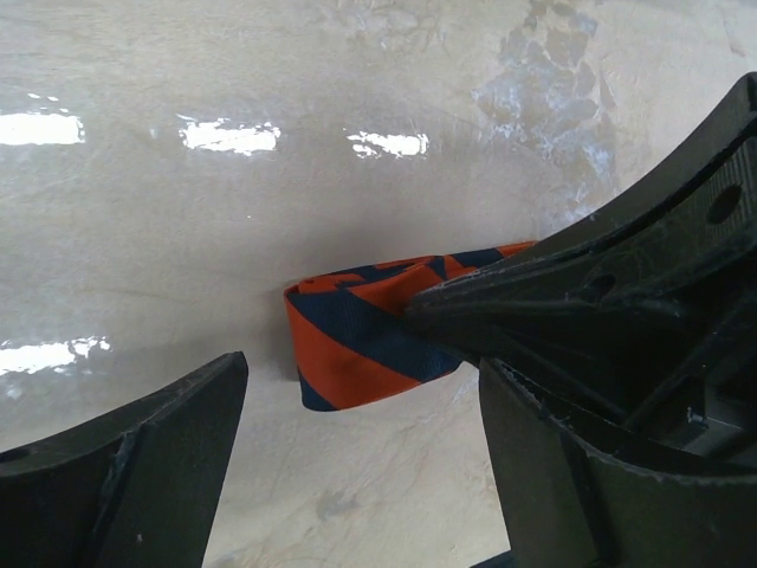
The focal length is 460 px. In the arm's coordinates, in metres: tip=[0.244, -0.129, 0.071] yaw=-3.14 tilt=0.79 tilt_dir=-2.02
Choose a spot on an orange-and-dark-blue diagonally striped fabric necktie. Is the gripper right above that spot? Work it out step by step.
Orange-and-dark-blue diagonally striped fabric necktie: at (358, 357)
Where the gripper would land: (334, 343)
Offset right in the picture ~ 0.009 m
Offset up in the picture ~ -0.005 m
Picture right, in the arm's axes = (cos(yaw), sin(yaw)) = (cos(-3.14), sin(-3.14)) = (-1.000, -0.002)
Picture up, in the arm's axes = (-sin(yaw), cos(yaw)) = (0.002, -1.000)
Move = offset right * picture right + offset up * picture up = 0.009 * (-1.000, -0.002) + (-0.005) * (0.002, -1.000) = (-0.009, 0.005) m
Target = tip + move = (0.244, -0.129) + (-0.009, 0.005) = (0.235, -0.124) m
Distance to move = sqrt((-0.009)**2 + 0.005**2) = 0.010 m
Lined up (within 0.02 m)? 0.010 < 0.02, so yes
